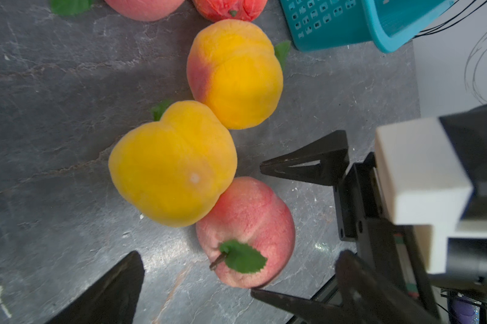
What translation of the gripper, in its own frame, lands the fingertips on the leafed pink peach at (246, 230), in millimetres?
Right 5 millimeters; down 22 millimeters; forward 35 millimeters

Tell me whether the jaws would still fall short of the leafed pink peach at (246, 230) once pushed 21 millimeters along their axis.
Yes

